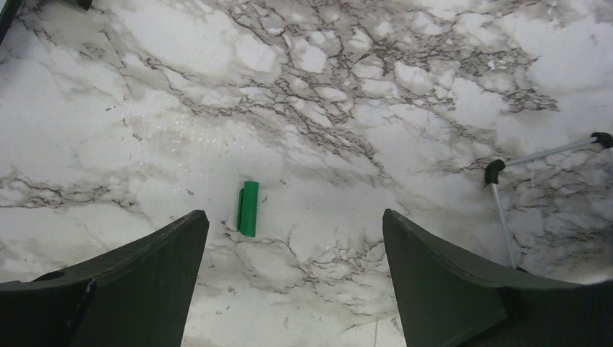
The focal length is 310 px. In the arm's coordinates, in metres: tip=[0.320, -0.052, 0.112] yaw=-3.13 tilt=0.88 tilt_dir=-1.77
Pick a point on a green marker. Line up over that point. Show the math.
Green marker: at (248, 195)
Spot straight below the gripper: (268, 199)
Gap right in the picture ≈ -0.016 m
Gap up in the picture ≈ 0.004 m
Picture right, in the arm's axes = (cos(yaw), sin(yaw)) = (cos(-3.13), sin(-3.13)) = (-1.000, -0.012)
Picture up, in the arm's axes = (-sin(yaw), cos(yaw)) = (0.012, -1.000)
Move = gap right × picture right + gap up × picture up = -0.016 × (-1.000, -0.012) + 0.004 × (0.012, -1.000) = (0.016, -0.004) m
Target = tip + move = (0.320, -0.052) + (0.016, -0.004) = (0.336, -0.056) m
Distance to move = √(0.016² + (-0.004)²) = 0.016 m
Already lined up (within 0.02 m)? 0.016 < 0.02, so yes
